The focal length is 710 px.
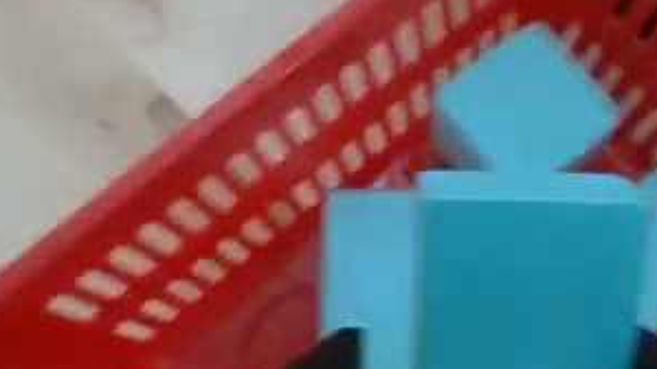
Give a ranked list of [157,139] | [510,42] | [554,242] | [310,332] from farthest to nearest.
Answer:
[157,139] → [310,332] → [510,42] → [554,242]

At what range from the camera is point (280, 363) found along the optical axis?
0.16 metres

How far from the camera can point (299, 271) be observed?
164 millimetres

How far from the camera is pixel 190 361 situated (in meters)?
0.16

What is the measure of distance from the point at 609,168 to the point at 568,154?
0.03 m

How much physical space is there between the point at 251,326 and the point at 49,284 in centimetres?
4.9

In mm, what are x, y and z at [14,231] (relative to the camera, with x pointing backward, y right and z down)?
(-180, -74, 12)

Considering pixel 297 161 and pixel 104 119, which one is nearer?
pixel 297 161

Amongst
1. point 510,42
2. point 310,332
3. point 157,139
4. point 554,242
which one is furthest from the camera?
point 157,139

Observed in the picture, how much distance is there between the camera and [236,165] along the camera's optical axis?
14.0 centimetres

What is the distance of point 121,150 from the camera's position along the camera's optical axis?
18.2cm

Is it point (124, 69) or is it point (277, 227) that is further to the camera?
point (124, 69)

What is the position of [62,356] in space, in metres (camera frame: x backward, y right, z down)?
(-0.137, -0.049, 0.032)

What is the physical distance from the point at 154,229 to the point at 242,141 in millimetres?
44

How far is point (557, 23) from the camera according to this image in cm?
14.7

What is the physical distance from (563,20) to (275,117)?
64mm

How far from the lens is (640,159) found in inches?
6.11

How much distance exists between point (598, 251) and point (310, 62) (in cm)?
6.4

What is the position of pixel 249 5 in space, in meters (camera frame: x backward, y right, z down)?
(-0.187, -0.019, -0.045)

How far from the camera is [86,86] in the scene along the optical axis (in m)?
0.19

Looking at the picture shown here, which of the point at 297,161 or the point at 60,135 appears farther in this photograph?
the point at 60,135

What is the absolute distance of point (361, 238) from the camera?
14.5cm

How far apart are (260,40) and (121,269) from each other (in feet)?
0.24
